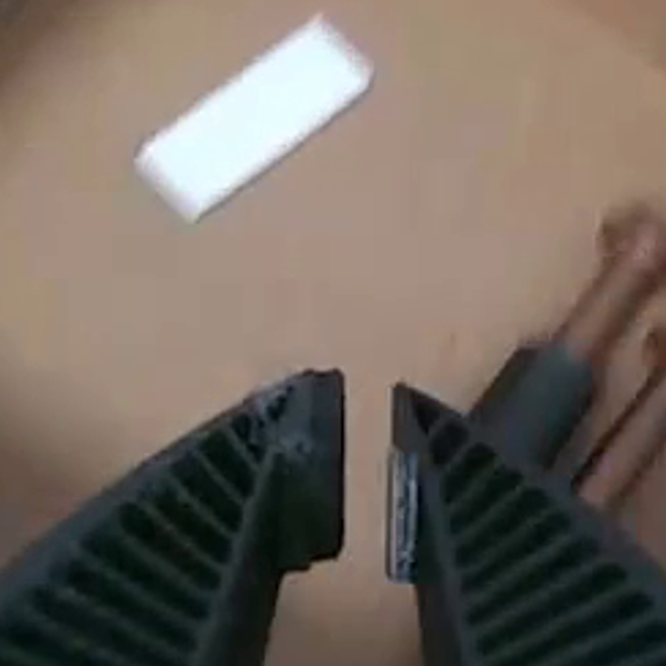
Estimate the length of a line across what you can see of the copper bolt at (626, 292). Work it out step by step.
Actual size: about 3.5 cm
Endpoints: (594, 367), (661, 211)
Size in pixels = sqrt((661 - 594)^2 + (367 - 211)^2) = 170 px
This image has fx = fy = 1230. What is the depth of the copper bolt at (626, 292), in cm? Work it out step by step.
Depth = focal length * actual size / size in pixels = 1230 * 3.5 / 170 = 25.3 cm
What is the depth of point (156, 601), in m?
0.094
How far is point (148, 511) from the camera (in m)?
0.102
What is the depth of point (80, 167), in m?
0.231
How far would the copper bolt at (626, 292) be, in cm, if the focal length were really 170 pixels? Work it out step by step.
Depth = focal length * actual size / size in pixels = 170 * 3.5 / 170 = 3.5 cm
